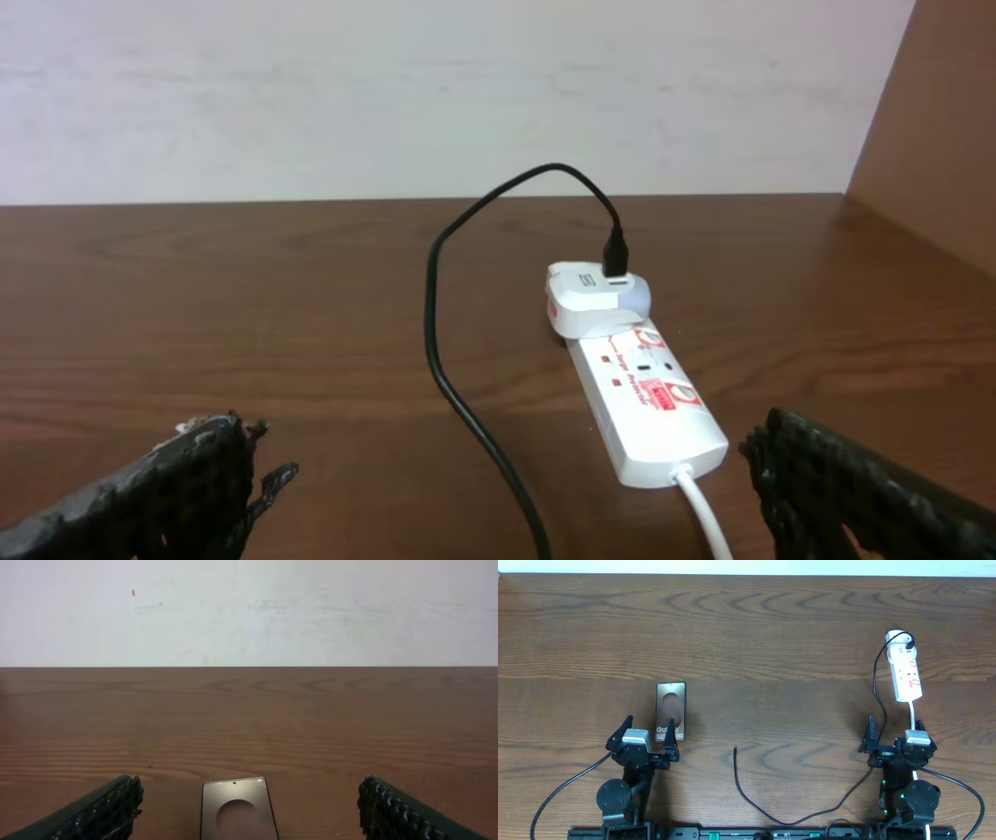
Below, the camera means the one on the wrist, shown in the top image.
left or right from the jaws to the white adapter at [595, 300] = right
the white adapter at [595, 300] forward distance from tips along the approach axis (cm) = 23.3
